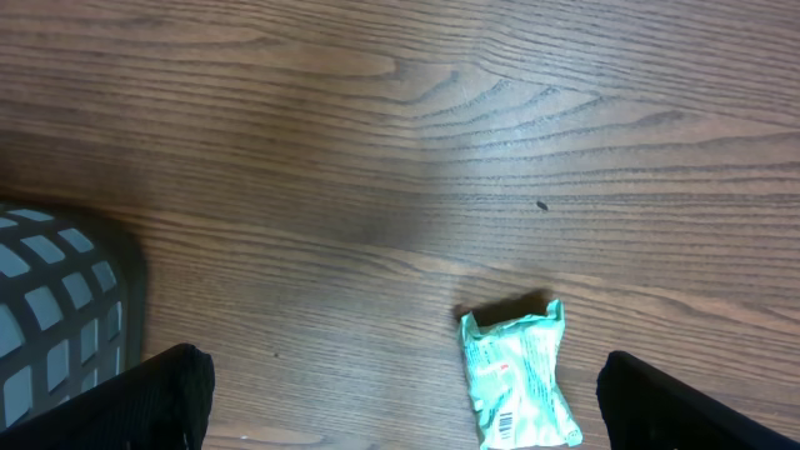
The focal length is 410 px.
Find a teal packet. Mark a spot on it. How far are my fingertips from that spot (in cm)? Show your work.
Where the fingertips would meet: pixel (397, 370), depth ≈ 9.5 cm
Teal packet: pixel (520, 406), depth ≈ 28.1 cm
Forward = object depth - fingertip depth = 28.1 - 9.5 = 18.6 cm
Right of the fingertips ≈ 8.4 cm
Down from the fingertips ≈ 9.2 cm
Distance = √(forward² + right² + down²) = √(18.6² + 8.4² + 9.2²) = 22.4 cm
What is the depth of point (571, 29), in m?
0.25
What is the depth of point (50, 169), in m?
0.27
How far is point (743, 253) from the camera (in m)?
0.28
